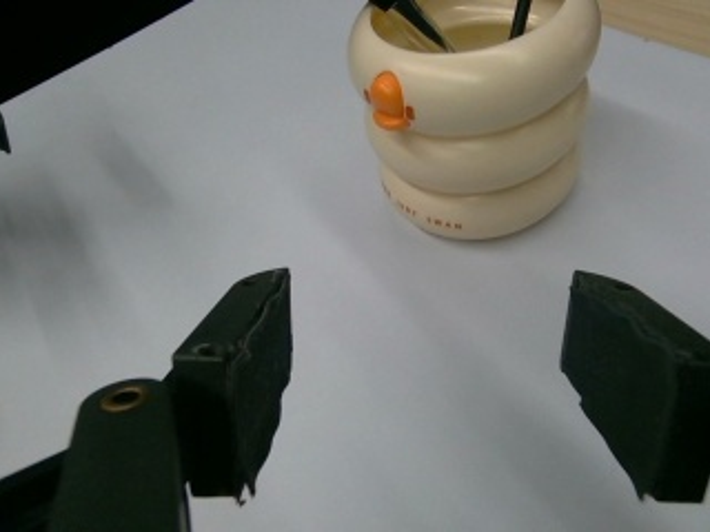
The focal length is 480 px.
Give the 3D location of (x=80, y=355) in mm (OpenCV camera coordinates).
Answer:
(-148, 49, 268)

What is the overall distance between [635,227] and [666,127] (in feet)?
0.244

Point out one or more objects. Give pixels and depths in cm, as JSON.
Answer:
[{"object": "little orange duck", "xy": [391, 100], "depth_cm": 17.9}]

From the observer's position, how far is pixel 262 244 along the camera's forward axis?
279mm

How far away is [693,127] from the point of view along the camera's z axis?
24.7cm

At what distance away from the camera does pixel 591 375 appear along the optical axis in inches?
3.42

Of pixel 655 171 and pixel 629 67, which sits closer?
pixel 655 171

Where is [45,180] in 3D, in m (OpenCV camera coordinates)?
(-0.236, -0.065, 0.380)

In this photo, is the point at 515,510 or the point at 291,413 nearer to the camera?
the point at 515,510

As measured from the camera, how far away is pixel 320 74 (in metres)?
0.367

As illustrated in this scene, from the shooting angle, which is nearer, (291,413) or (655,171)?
(291,413)

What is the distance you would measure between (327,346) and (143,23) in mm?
489

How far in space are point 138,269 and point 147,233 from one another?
28 mm

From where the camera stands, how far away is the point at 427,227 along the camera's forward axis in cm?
23.6

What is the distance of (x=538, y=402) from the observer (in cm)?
18.8

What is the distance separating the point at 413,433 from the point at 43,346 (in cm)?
21.8

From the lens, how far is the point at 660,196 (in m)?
0.227

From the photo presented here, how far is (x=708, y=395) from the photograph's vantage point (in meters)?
0.064
